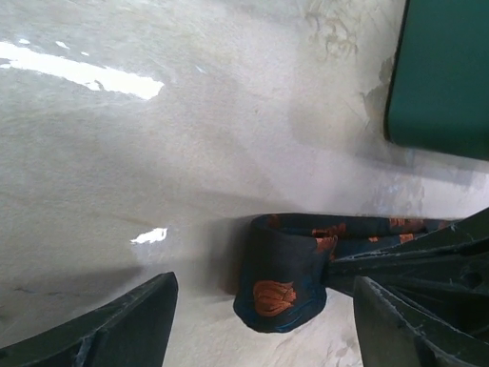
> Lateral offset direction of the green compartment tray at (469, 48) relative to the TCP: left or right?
right
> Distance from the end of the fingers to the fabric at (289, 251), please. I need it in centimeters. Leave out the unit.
3.0
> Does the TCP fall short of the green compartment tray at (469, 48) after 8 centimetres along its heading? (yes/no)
Yes
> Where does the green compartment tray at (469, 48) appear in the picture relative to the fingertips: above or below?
Above
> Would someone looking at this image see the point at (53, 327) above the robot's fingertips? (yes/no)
No
